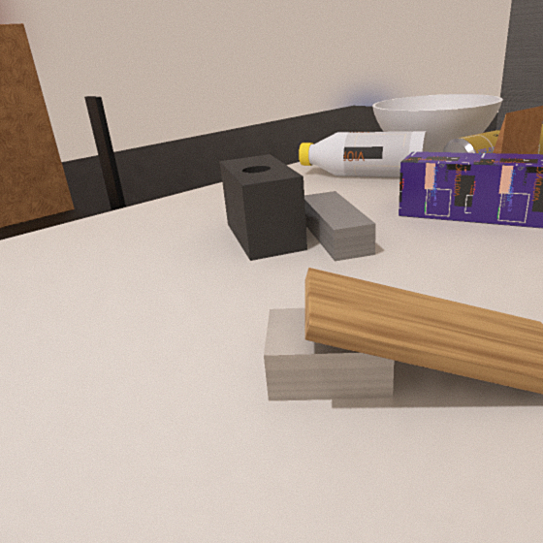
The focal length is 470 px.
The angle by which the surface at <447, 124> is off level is 65 degrees.
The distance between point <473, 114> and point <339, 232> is 13.3 inches.
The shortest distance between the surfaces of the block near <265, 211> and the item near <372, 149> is 5.8 inches.
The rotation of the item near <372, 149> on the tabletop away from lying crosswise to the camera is 23 degrees.
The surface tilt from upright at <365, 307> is 72 degrees.
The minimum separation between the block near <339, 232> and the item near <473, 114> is 8.4 inches.
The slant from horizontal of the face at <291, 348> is 0 degrees.
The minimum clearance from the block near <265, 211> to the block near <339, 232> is 0.6 inches.
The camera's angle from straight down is 65 degrees.
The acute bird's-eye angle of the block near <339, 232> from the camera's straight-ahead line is 9 degrees.
